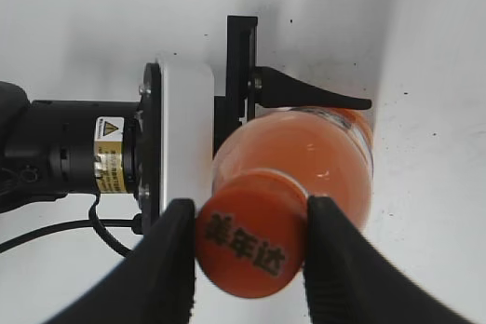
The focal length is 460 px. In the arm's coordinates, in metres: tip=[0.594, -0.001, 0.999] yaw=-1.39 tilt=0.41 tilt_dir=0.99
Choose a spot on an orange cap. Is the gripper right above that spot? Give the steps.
Orange cap: pixel (251, 224)
Spot straight below the gripper: (252, 232)
Offset right in the picture: about 0.002 m
Offset up in the picture: about 0.006 m
Picture right, in the arm's axes = (cos(yaw), sin(yaw)) = (cos(-1.39), sin(-1.39)) = (0.180, -0.984)
Picture up, in the arm's axes = (-sin(yaw), cos(yaw)) = (0.984, 0.180)
Move = offset right * picture right + offset up * picture up = 0.002 * (0.180, -0.984) + 0.006 * (0.984, 0.180) = (0.006, -0.001) m
Goal = tip + move = (0.594, -0.001) + (0.006, -0.001) = (0.600, -0.002) m
Distance to move = sqrt(0.006^2 + (-0.001)^2) = 0.006 m
Lined up (within 0.02 m)? 0.006 < 0.02, so yes
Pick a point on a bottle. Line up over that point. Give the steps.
Bottle: pixel (290, 155)
Spot straight below the gripper: (252, 232)
Offset right in the picture: about 0.003 m
Offset up in the picture: about 0.015 m
Picture right, in the arm's axes = (cos(yaw), sin(yaw)) = (cos(-1.39), sin(-1.39)) = (0.180, -0.984)
Picture up, in the arm's axes = (-sin(yaw), cos(yaw)) = (0.984, 0.180)
Move = offset right * picture right + offset up * picture up = 0.003 * (0.180, -0.984) + 0.015 * (0.984, 0.180) = (0.015, 0.000) m
Goal = tip + move = (0.594, -0.001) + (0.015, 0.000) = (0.609, -0.001) m
Distance to move = sqrt(0.015^2 + 0.000^2) = 0.015 m
Lined up already (within 0.02 m)? 0.015 < 0.02, so yes
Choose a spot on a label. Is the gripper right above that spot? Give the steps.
Label: pixel (109, 173)
Spot straight below the gripper: (252, 232)
Offset right in the picture: about -0.114 m
Offset up in the picture: about -0.015 m (measured in the arm's xy plane; from this camera angle, the point appears above the landing spot)
Picture right, in the arm's axes = (cos(yaw), sin(yaw)) = (cos(-1.39), sin(-1.39)) = (0.180, -0.984)
Picture up, in the arm's axes = (-sin(yaw), cos(yaw)) = (0.984, 0.180)
Move = offset right * picture right + offset up * picture up = -0.114 * (0.180, -0.984) + (-0.015) * (0.984, 0.180) = (-0.035, 0.109) m
Goal = tip + move = (0.594, -0.001) + (-0.035, 0.109) = (0.559, 0.108) m
Distance to move = sqrt((-0.035)^2 + 0.109^2) = 0.114 m
Lined up (within 0.02 m)? 0.114 >= 0.02, so no
